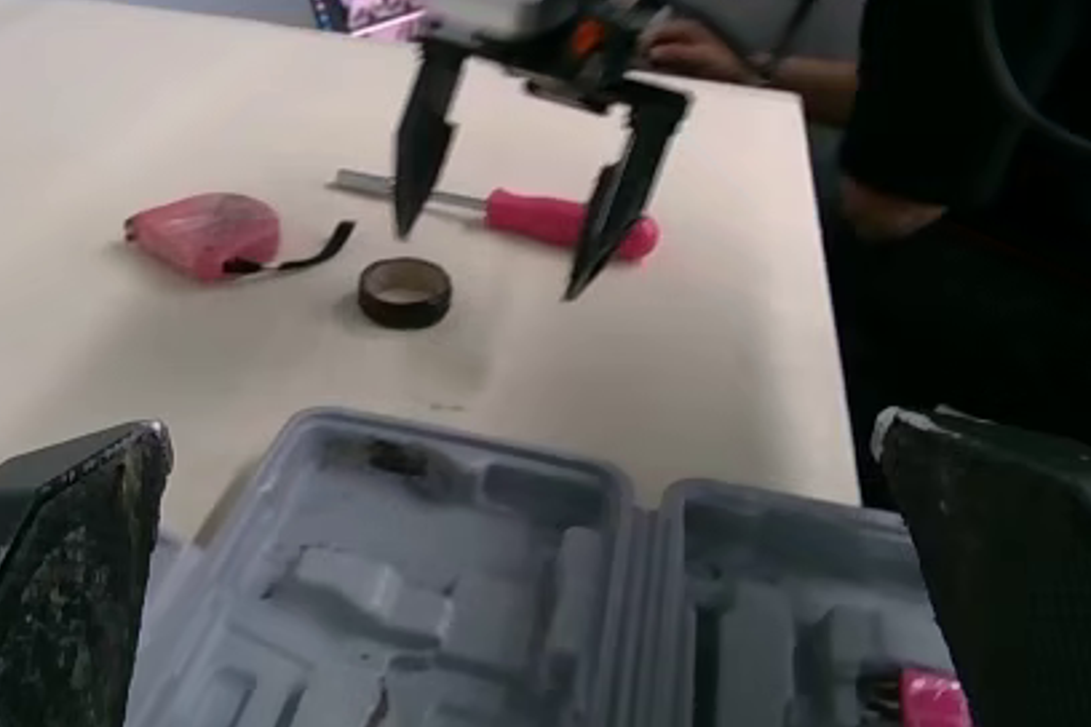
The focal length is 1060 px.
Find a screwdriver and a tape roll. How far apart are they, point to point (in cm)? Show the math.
Screwdriver: at (549, 220), depth ~ 52.1 cm
Tape roll: at (402, 292), depth ~ 46.7 cm
Offset in the image plane ~ 8.0 cm
Depth offset = 52.1 - 46.7 = 5.4 cm
Straight-line distance = sqrt(offset in the image plane**2 + depth offset**2) = sqrt(8.0**2 + 5.4**2) = 9.7 cm
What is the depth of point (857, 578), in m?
0.32
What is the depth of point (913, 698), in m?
0.27
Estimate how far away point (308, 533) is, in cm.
32.6
